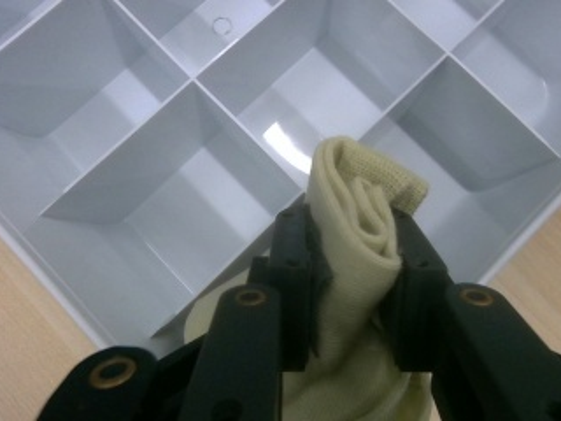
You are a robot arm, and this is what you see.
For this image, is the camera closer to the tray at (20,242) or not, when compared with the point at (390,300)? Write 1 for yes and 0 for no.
0
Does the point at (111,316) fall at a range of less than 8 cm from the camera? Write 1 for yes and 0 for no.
0
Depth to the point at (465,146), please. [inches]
7.3 in
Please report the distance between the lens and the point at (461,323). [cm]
6.0 cm
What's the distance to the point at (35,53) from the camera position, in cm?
16.5 cm
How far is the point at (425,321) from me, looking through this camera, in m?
0.074 m
